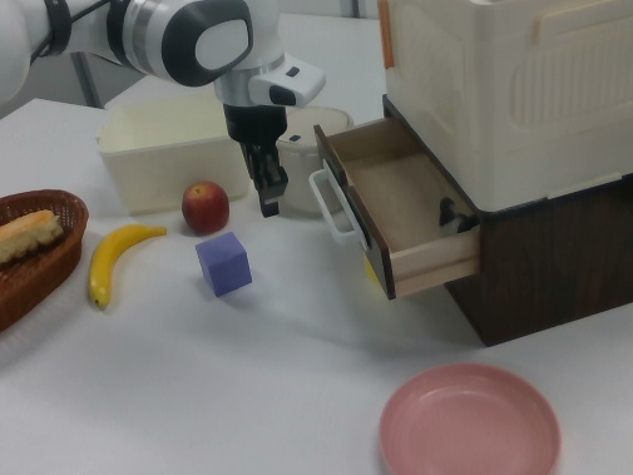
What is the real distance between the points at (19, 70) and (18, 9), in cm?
5.1
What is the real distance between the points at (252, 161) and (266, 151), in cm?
3.1
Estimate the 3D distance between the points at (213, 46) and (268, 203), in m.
0.273
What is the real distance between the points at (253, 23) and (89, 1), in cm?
17.1
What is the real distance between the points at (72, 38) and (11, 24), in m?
0.179
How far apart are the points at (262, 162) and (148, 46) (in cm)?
21.6
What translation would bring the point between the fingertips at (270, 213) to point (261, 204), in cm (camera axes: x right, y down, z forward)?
-1.0, -1.2, -1.6
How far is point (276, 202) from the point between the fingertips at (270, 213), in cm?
2.9
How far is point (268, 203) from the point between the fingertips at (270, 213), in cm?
3.0
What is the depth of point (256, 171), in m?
0.946
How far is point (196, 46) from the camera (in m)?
0.752
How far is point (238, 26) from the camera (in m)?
0.782
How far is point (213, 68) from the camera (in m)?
0.775
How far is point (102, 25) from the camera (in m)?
0.797
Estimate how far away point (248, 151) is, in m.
0.956
